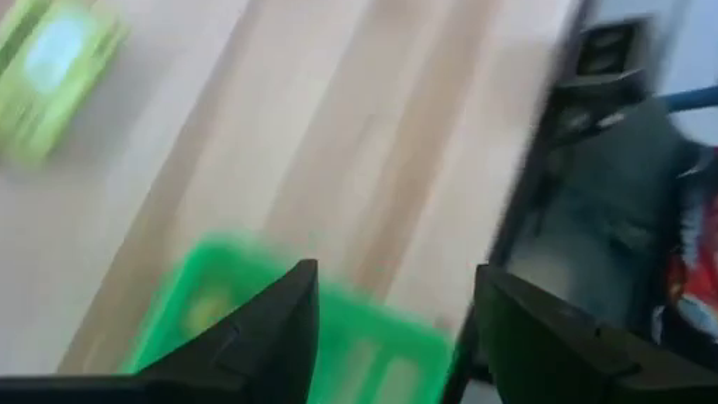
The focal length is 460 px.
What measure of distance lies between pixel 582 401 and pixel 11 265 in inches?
8.10

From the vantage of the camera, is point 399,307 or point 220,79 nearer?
point 220,79

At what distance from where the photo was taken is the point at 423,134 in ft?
1.038

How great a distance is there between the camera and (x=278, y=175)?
9.83 inches

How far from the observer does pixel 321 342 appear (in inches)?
8.71

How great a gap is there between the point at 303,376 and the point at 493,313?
0.132 feet

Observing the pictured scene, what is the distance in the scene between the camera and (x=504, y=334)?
89 millimetres

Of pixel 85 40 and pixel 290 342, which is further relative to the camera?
pixel 85 40

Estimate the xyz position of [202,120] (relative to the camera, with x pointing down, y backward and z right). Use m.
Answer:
(-0.040, -0.221, -0.077)

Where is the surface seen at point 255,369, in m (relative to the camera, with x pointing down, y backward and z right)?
(0.023, -0.062, -0.014)

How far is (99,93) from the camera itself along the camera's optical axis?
7.62 inches

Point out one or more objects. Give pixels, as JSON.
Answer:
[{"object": "green tray", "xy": [368, 366]}]

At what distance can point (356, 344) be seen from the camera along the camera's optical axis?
0.751 ft

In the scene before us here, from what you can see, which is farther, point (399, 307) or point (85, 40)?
point (399, 307)

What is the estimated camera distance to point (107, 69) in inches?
7.66

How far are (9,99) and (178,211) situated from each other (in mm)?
79

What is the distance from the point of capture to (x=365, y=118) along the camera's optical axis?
283mm

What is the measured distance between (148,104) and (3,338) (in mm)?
112
